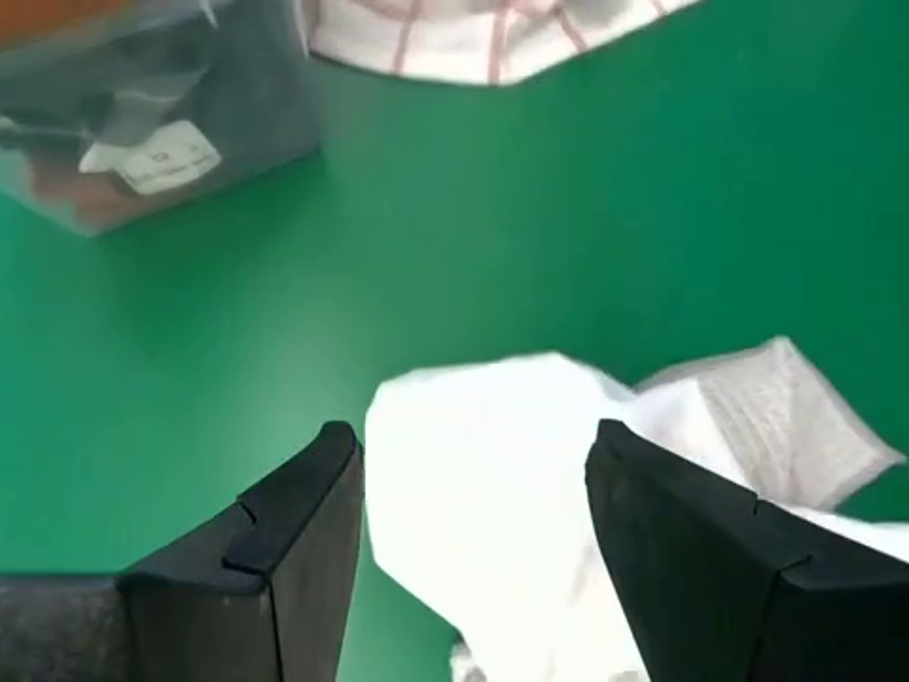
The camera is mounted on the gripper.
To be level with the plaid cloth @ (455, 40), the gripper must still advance 0.300 meters.
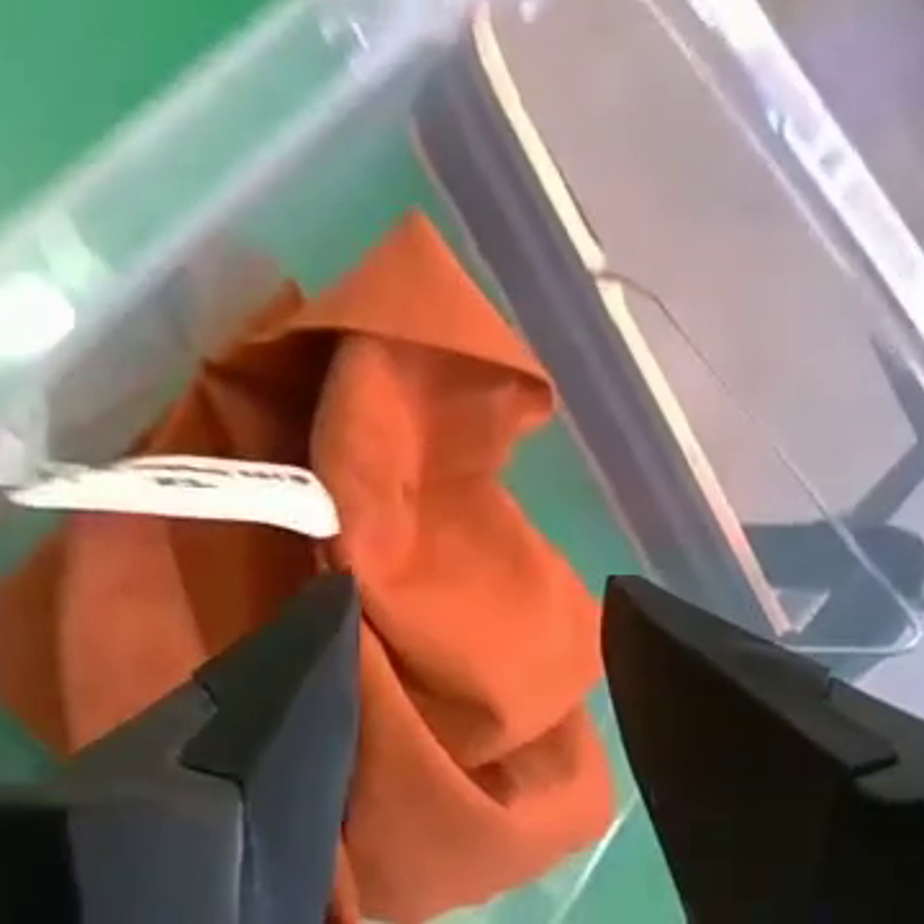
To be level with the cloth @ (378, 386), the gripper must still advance 0.091 meters.
